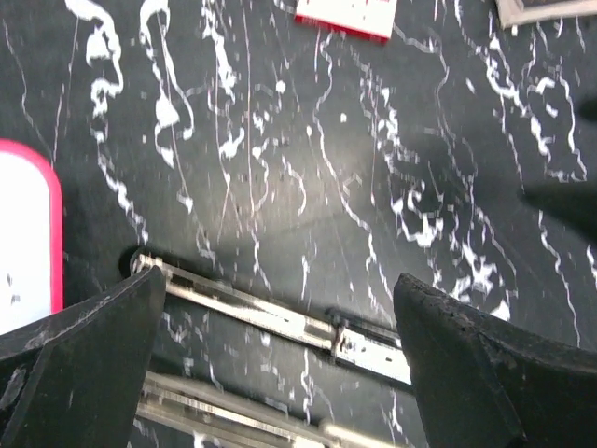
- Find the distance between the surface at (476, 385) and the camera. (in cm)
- Somewhere near 8.6 cm.
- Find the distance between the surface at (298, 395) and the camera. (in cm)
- Somewhere near 27.4 cm.
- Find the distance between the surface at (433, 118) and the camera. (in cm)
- Somewhere near 30.0 cm.
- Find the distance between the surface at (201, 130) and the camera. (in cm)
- Somewhere near 27.0 cm.
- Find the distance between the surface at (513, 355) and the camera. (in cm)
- Somewhere near 7.3 cm.
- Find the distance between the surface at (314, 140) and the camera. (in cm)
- Somewhere near 28.3 cm.
